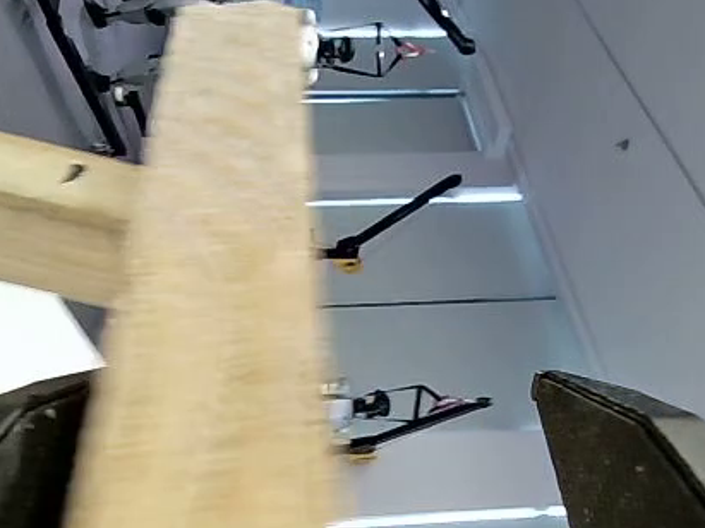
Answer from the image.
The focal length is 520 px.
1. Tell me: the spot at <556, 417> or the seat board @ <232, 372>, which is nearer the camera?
seat board @ <232, 372>
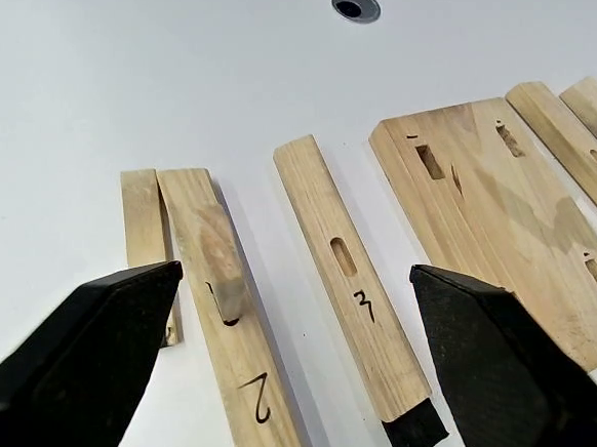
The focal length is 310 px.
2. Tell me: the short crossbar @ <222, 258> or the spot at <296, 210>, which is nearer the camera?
short crossbar @ <222, 258>
